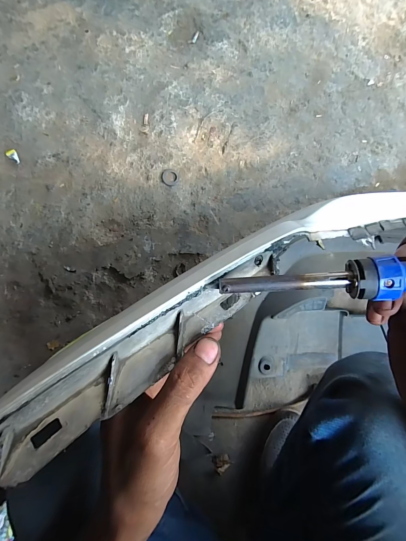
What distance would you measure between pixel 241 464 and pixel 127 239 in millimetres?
564

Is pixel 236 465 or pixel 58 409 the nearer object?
pixel 58 409

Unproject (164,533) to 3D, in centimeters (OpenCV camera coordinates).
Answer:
(-4.1, 28.2, 28.4)

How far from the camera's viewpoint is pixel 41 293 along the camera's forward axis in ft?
2.075

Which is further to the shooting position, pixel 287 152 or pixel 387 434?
pixel 287 152

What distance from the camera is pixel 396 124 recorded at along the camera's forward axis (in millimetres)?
704

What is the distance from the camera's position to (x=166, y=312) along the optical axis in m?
0.181

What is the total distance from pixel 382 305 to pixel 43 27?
1083 millimetres

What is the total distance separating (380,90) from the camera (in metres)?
0.720

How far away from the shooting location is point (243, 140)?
68.9cm

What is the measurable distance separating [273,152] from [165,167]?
281 millimetres

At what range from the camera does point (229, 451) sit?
578mm

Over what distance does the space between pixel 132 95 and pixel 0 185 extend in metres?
0.425

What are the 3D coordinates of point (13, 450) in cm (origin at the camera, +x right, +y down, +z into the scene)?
(-10.3, 9.8, 14.4)

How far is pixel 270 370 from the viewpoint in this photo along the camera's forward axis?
0.595m

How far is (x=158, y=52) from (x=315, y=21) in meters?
0.458

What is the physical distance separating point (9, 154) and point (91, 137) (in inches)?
8.78

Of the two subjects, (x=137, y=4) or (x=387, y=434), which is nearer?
(x=387, y=434)

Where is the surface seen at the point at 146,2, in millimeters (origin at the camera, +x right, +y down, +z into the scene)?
(-163, -770, 762)

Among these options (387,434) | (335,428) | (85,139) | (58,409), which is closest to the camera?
(58,409)

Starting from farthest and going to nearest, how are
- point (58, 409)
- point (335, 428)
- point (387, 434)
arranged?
point (335, 428), point (387, 434), point (58, 409)

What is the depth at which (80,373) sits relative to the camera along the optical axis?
0.523 feet

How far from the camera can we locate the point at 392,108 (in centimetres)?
71.1
